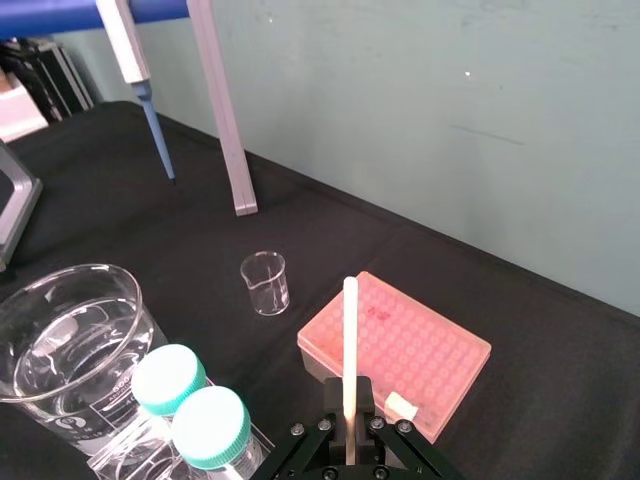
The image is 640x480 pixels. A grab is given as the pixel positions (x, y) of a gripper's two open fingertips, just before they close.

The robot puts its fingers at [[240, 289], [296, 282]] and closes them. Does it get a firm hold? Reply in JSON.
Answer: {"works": true}

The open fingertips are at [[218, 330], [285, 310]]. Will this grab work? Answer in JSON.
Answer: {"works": false, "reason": "slips"}

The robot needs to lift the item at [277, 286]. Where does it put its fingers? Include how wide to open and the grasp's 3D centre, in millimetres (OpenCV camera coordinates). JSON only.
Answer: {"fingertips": [[236, 297], [299, 281]], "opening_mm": 60, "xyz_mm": [-52, 40, 368]}

